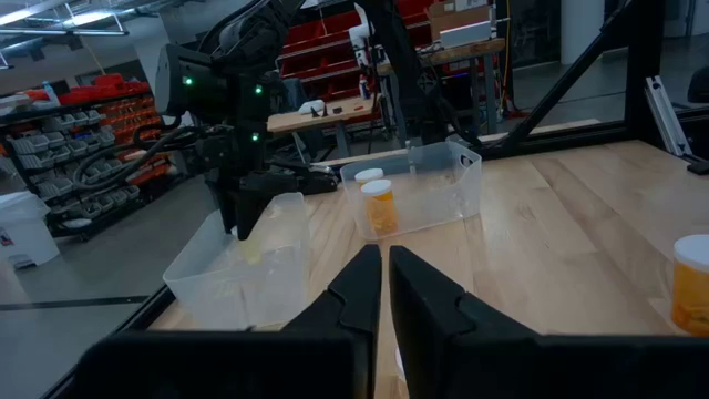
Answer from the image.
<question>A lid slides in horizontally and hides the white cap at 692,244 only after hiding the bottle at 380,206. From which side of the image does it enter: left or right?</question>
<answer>Left.</answer>
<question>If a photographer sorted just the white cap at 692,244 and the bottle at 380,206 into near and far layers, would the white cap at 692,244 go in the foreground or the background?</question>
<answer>The foreground.</answer>
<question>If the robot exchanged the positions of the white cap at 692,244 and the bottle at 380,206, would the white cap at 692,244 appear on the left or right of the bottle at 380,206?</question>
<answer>Left.</answer>
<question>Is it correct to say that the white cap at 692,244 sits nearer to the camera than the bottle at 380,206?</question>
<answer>Yes.</answer>
